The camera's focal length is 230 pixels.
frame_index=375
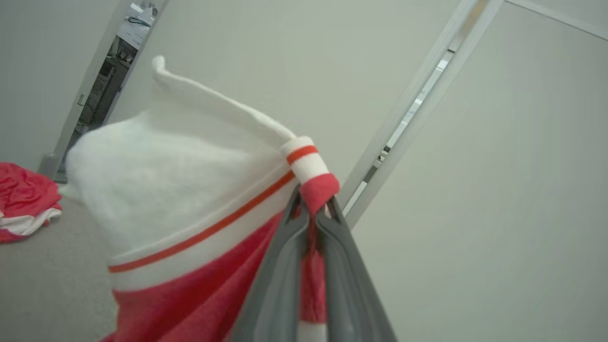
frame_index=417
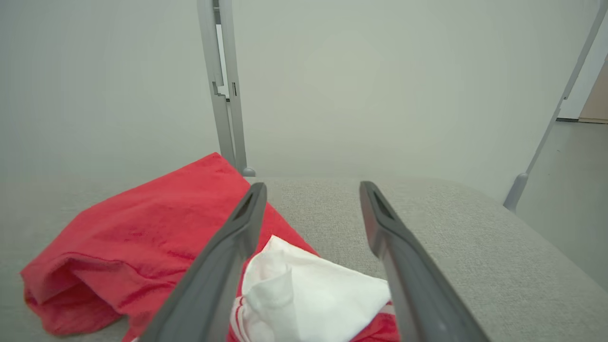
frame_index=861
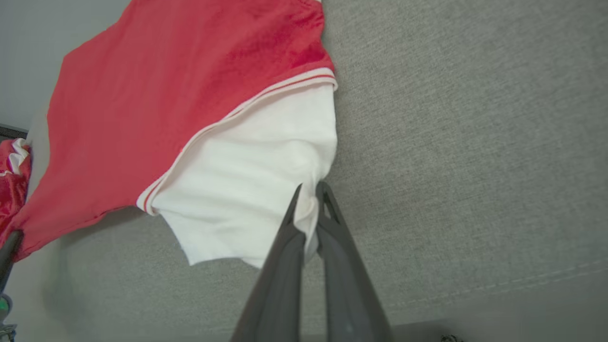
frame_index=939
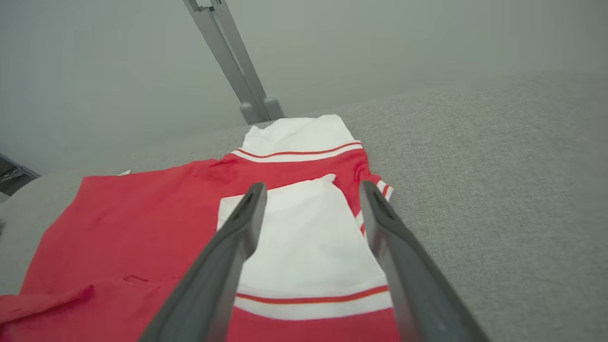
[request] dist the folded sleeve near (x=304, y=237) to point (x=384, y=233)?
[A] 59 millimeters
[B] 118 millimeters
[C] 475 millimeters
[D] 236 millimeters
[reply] B
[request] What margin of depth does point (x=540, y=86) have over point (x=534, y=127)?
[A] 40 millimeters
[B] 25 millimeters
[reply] A
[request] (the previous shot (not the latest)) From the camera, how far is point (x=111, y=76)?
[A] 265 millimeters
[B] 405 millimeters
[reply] A
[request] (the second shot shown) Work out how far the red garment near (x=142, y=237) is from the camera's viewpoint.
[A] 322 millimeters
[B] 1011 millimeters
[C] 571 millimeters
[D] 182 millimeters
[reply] D
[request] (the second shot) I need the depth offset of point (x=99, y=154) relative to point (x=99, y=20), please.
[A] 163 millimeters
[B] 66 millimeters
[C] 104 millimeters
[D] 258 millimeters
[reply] A
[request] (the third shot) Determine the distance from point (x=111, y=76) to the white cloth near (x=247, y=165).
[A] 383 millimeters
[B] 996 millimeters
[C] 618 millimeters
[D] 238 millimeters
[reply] D
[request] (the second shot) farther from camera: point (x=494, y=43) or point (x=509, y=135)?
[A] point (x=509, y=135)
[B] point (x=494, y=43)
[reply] A
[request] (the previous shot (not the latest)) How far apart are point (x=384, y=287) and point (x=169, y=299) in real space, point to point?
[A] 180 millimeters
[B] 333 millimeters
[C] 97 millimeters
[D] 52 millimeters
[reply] A
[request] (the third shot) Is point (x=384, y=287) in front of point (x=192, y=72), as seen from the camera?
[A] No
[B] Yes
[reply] B
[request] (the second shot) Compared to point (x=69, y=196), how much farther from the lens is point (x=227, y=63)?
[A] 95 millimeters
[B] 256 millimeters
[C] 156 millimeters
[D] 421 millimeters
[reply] B
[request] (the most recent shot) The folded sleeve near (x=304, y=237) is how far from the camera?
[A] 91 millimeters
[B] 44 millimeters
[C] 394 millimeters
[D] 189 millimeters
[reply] D
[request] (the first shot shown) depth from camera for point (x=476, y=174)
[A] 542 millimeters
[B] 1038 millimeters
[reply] A
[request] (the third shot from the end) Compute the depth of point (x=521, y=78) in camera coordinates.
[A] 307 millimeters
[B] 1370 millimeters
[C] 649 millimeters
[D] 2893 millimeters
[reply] C
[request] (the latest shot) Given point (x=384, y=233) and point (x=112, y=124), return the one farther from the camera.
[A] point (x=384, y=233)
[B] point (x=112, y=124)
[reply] B
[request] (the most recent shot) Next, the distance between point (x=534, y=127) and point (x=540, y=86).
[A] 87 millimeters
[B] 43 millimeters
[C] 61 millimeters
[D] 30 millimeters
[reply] A
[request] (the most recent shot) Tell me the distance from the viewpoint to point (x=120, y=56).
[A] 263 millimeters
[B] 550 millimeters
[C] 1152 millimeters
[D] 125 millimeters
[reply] B
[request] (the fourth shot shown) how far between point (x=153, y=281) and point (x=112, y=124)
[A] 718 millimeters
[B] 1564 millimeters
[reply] A
